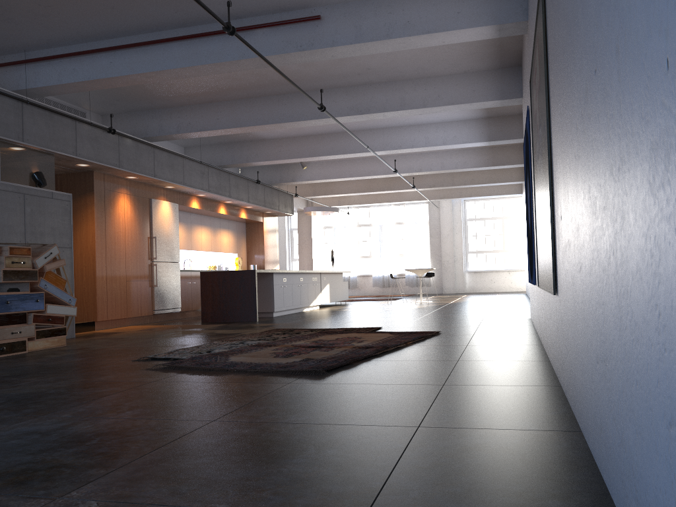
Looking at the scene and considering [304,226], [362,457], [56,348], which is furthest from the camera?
[304,226]

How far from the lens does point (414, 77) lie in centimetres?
951

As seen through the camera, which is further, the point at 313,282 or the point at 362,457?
the point at 313,282

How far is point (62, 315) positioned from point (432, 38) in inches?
225

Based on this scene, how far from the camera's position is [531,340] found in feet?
20.5

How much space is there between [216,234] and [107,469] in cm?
1322

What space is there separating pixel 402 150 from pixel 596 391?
1089cm

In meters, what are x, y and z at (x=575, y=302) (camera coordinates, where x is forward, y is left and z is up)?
(2.71, -0.99, -0.17)

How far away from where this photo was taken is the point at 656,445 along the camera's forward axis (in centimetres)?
125

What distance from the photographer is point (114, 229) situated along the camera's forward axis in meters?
10.4

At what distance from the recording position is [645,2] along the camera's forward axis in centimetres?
120

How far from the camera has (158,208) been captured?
11.6 m

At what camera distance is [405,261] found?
952 inches

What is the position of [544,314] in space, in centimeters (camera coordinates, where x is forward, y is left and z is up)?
(540, -168, -45)

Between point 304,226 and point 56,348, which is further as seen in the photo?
point 304,226

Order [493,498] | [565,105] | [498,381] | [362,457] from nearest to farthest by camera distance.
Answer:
[493,498] < [362,457] < [565,105] < [498,381]

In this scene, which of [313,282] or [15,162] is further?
[313,282]

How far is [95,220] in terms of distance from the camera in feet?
32.6

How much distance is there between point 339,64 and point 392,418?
22.8 ft

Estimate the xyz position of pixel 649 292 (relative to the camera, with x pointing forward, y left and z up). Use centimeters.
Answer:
(126, -62, -6)

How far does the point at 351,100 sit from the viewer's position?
982 cm

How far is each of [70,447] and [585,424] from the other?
2.32m

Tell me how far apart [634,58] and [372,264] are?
23184 mm
